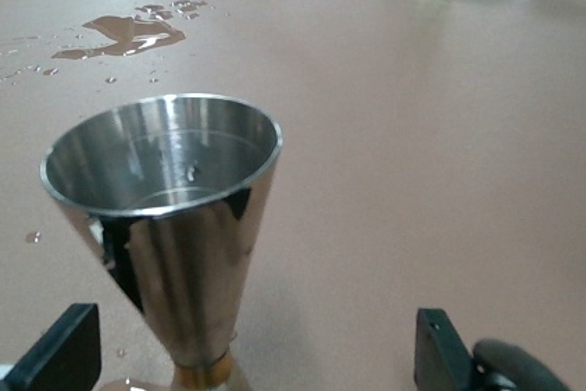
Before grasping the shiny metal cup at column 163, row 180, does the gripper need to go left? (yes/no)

yes

